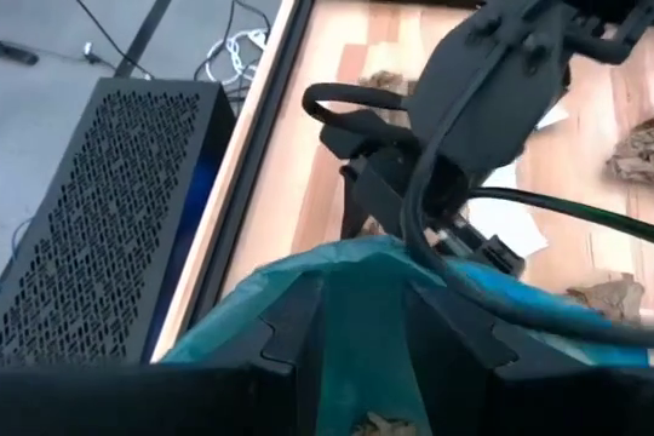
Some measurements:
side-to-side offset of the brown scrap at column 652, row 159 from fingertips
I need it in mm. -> 291 millimeters to the right
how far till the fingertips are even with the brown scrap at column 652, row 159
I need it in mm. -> around 271 millimeters
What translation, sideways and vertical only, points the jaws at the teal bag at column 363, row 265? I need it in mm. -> 2 millimeters to the left, 6 millimeters up
